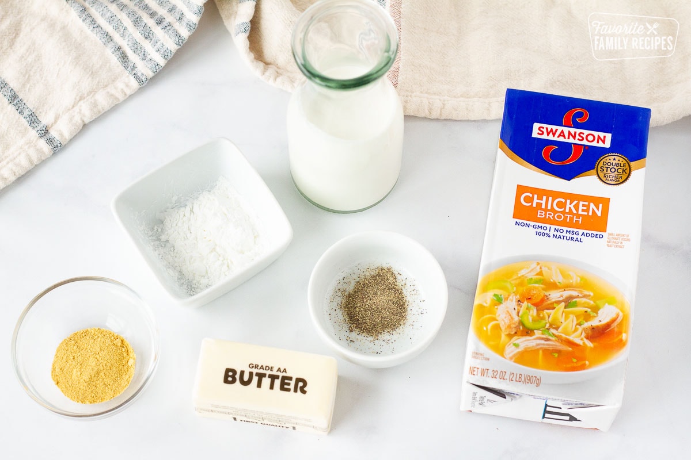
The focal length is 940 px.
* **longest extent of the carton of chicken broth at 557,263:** 0.196 metres
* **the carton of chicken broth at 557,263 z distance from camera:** 0.569 metres
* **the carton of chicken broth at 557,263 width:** 0.093 metres
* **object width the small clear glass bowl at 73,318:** 0.088 metres
